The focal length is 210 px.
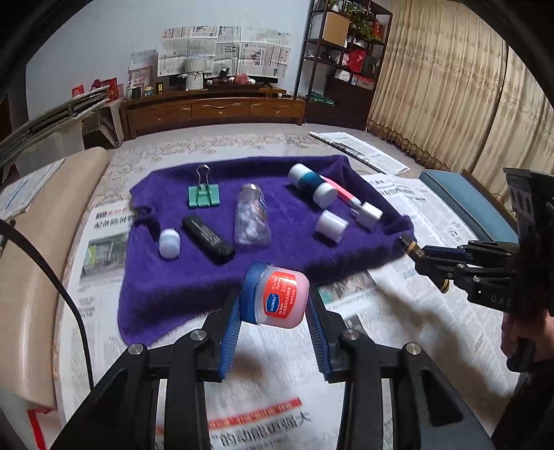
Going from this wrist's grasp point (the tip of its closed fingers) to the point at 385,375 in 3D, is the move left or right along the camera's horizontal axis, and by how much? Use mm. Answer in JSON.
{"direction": "right", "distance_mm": 43}

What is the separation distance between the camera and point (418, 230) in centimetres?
31.4

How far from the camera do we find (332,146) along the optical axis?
520 mm

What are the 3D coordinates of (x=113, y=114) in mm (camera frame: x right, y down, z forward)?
(-1363, -1076, 1176)

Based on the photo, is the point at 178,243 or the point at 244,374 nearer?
the point at 244,374

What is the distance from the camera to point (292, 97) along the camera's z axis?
198.0 cm

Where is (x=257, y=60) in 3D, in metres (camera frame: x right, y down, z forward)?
(-0.158, -1.742, 1.502)

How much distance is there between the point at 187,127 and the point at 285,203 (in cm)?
191.3

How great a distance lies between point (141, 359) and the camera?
0.057 m

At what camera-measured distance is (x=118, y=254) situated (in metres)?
0.202

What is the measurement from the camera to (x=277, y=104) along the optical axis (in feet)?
5.997

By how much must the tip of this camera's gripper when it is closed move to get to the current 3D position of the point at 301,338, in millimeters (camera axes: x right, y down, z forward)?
(24, 50, 41)

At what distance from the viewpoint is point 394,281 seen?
0.752ft

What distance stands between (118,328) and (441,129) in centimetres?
266.7

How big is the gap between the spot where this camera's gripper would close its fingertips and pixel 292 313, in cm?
2.6

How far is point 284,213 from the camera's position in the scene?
279 mm

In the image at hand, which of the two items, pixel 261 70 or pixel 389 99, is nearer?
pixel 261 70

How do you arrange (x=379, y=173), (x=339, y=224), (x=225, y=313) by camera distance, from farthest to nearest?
(x=379, y=173)
(x=339, y=224)
(x=225, y=313)

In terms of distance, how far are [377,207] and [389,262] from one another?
0.095m

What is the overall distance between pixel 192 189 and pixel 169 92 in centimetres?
184.0

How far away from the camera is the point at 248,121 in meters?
1.868

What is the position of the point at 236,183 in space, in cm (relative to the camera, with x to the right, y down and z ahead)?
(-5.7, -8.9, 31.7)

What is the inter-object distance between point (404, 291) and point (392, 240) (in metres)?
0.065

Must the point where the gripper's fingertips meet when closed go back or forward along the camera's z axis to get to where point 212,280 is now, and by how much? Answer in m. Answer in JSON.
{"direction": "forward", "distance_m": 0.029}

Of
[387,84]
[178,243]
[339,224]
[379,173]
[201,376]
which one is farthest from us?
[387,84]

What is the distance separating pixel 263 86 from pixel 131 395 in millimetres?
2313
